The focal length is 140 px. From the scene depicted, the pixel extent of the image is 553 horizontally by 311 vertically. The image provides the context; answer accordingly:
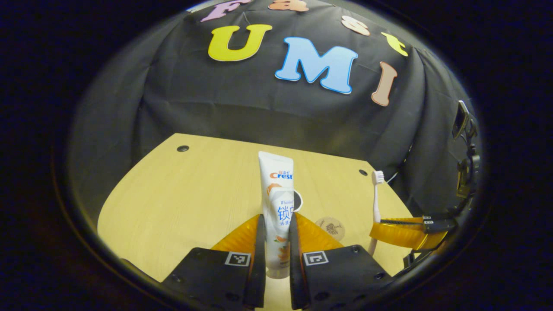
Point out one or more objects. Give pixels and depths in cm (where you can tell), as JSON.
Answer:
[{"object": "round wooden coaster", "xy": [331, 226]}, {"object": "toothbrush", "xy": [376, 212]}, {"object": "white toothpaste tube", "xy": [277, 182], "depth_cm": 12.8}]

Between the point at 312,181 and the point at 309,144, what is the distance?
249mm

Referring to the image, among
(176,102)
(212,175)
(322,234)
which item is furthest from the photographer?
(176,102)

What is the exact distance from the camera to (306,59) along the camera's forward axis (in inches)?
18.00

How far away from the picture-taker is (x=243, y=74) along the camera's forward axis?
50.9 cm

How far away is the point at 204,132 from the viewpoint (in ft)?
2.158

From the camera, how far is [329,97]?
0.553m

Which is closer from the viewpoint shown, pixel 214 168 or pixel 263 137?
pixel 214 168

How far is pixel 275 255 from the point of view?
4.28 inches

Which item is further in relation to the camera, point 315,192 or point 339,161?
point 339,161

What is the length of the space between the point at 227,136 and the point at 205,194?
40.8 centimetres

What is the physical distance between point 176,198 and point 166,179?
0.114m

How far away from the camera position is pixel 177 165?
1.416ft

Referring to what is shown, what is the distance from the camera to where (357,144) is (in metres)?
0.676

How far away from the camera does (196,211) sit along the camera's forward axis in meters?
0.294

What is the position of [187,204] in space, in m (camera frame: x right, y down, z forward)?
(-0.245, 0.137, 0.303)

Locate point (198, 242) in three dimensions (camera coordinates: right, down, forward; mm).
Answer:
(-175, 208, 216)

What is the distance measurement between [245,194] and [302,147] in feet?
1.375
